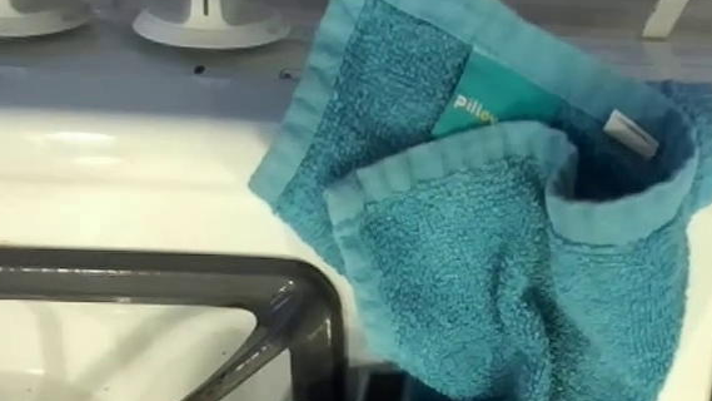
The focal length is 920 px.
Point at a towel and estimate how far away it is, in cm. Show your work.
Location: (488, 173)
Edge pixels: (259, 167), (672, 355)
Size in pixels = √((672 − 259)² + (355 − 167)²) = 454 px
True size ≈ 13.7 cm
Depth = focal length × true size / size in pixels = 920 × 13.7 / 454 = 27.8 cm
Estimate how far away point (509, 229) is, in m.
0.28
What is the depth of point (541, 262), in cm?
28.4
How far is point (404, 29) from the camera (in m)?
0.26
